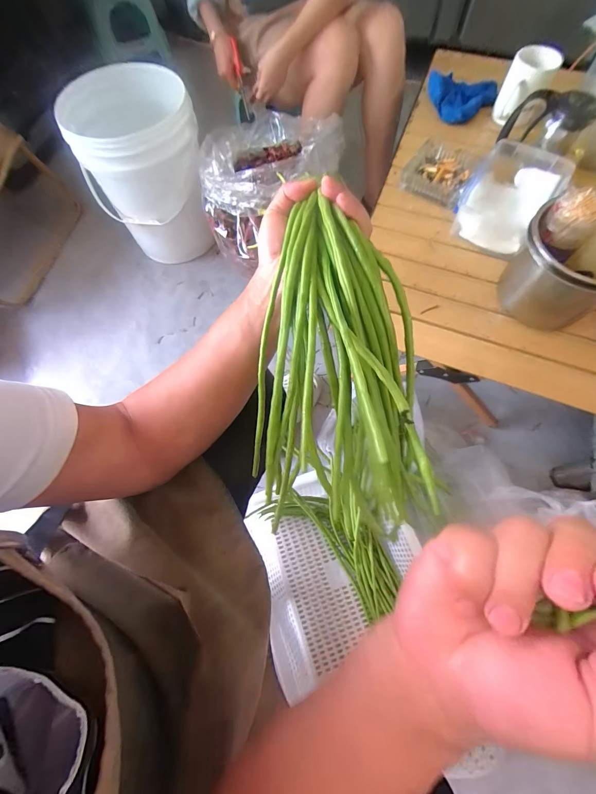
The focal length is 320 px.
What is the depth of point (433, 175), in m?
0.612
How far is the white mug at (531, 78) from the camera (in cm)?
64.7
